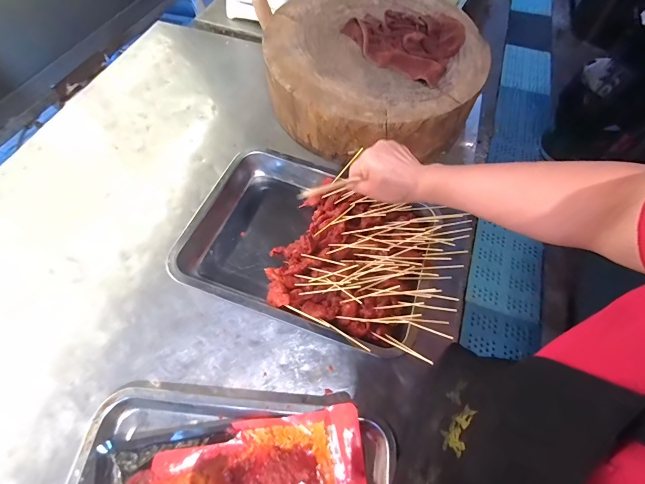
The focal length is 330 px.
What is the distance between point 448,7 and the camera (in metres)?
0.636

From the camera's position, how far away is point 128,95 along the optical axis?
69.2 centimetres

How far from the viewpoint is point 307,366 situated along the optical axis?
437 millimetres

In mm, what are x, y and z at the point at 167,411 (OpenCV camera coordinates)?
(-186, 204, 401)

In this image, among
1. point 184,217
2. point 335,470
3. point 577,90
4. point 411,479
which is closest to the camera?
point 411,479

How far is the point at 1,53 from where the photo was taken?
1.315 meters

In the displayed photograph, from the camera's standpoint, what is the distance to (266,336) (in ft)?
1.498

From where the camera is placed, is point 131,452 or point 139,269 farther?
point 139,269

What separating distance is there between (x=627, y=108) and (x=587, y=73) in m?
0.288

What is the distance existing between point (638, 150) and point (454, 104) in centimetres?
176.9

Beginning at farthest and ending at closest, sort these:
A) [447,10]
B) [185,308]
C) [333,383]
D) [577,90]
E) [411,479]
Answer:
[577,90] > [447,10] > [185,308] > [333,383] > [411,479]

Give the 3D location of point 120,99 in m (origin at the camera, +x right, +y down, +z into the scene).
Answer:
(-0.402, -0.284, 0.684)

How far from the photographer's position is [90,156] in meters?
0.614

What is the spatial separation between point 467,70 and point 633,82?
130.3 centimetres

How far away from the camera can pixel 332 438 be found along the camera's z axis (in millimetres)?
375

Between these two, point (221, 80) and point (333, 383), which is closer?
point (333, 383)

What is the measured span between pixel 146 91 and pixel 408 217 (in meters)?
0.594

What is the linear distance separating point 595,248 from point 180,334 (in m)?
0.498

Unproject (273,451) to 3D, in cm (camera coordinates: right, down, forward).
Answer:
(-5.7, 24.5, 38.2)

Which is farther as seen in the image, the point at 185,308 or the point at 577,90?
the point at 577,90

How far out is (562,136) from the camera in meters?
1.571

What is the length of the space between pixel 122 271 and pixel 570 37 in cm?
263.4

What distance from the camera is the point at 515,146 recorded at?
1.672m
